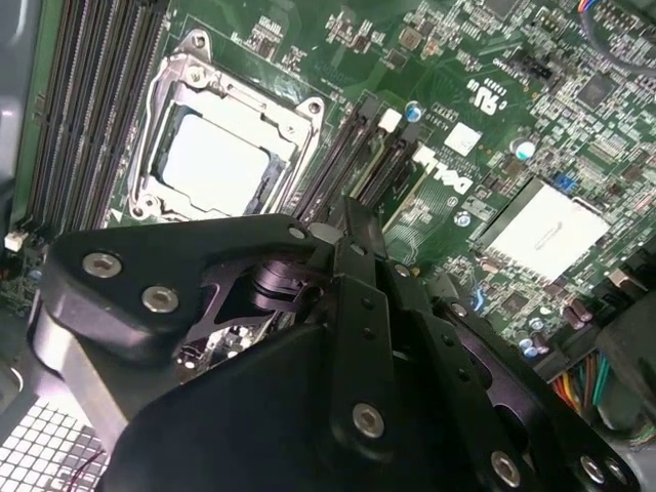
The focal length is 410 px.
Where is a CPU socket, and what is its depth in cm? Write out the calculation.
Pixel: (221, 151)
Endpoints: (146, 112), (294, 190)
Size in pixels = √((294 − 146)² + (190 − 112)²) = 167 px
Physical size ≈ 7.7 cm
Distance from the camera = focal length × physical size ÷ size in pixels = 410 × 7.7 ÷ 167 = 18.9 cm
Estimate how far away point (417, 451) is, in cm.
7.0
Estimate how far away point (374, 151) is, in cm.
18.9
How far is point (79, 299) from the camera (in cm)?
6.6
